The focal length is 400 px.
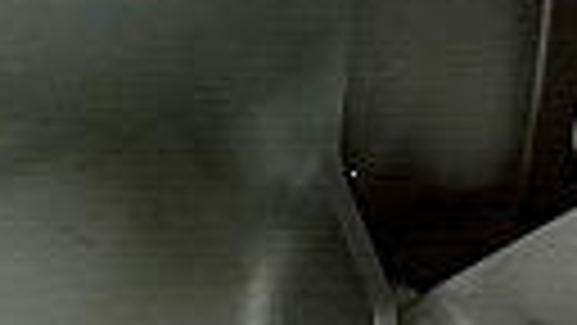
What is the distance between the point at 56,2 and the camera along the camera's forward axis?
114mm

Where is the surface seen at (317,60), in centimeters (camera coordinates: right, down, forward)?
(1.1, -3.8, 15.5)

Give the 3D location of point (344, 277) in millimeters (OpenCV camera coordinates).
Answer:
(22, 45, 154)

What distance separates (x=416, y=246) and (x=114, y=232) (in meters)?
0.151

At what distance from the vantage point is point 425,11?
218 mm

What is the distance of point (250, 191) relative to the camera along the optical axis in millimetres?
155

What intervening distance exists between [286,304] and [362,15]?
0.140 meters

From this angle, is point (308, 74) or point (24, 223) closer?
point (24, 223)

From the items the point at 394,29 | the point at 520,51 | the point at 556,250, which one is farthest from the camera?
the point at 520,51

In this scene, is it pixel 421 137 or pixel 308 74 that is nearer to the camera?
pixel 308 74

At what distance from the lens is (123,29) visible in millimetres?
124

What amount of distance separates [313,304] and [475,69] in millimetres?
173

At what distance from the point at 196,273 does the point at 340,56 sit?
100 millimetres

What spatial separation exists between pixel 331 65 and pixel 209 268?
0.091 meters

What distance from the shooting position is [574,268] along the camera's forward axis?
0.398 feet

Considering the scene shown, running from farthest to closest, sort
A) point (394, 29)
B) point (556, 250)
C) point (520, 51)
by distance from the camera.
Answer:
point (520, 51), point (394, 29), point (556, 250)

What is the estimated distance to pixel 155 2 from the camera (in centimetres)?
12.5

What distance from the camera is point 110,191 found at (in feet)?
0.441

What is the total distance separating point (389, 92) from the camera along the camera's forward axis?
21.6 cm

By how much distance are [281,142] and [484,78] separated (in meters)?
0.158

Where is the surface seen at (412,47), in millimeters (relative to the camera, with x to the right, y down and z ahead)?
(67, -61, 217)

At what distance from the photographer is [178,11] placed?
129 millimetres

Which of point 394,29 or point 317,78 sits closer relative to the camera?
point 317,78
